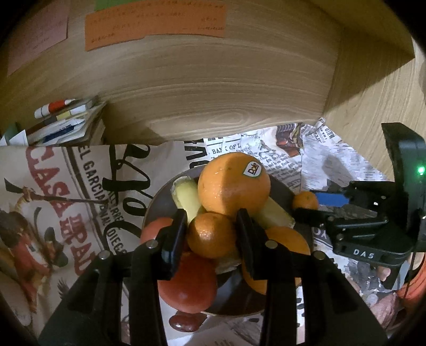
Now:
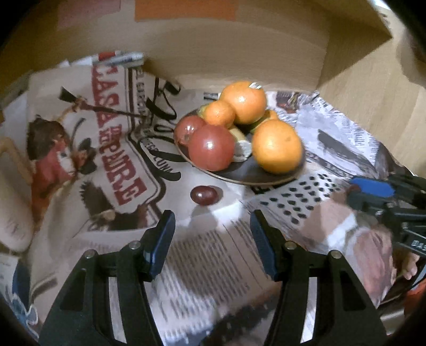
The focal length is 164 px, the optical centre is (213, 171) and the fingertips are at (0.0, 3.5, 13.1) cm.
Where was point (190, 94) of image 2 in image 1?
[166, 148]
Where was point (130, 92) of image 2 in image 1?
[78, 177]
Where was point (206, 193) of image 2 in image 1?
[186, 326]
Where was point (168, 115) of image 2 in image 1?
[139, 184]
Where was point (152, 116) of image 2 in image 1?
[117, 195]
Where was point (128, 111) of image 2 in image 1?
[83, 198]
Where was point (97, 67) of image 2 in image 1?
[31, 150]
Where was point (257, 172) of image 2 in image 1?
[245, 291]
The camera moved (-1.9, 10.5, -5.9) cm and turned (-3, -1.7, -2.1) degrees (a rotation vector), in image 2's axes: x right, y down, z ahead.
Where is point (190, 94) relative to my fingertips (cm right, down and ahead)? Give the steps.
Match in image 1: (166, 148)
Lens distortion: too large to triangulate
Depth ~ 31.2 cm
Right of the camera ~ -4.6 cm
Down from the camera ~ -16.0 cm
Offset = (right, down, depth) - fingertips = (-4.6, -16.0, 31.2) - (0.0, 3.5, 13.1) = (-4.6, -19.5, 18.1) cm
If I closed now, would that point be between the fingertips? no
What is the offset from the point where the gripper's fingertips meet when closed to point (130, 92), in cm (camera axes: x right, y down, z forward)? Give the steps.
Match in image 1: (78, 177)
Lens distortion: too large to triangulate
Depth ~ 18.9 cm
Right of the camera ~ -11.6 cm
Down from the camera ~ -11.1 cm
Offset = (right, down, depth) - fingertips = (-11.6, -11.1, 18.9) - (0.0, 3.5, 13.1) = (-11.6, -14.6, 5.8) cm
If I closed now, would that point be between the fingertips? no
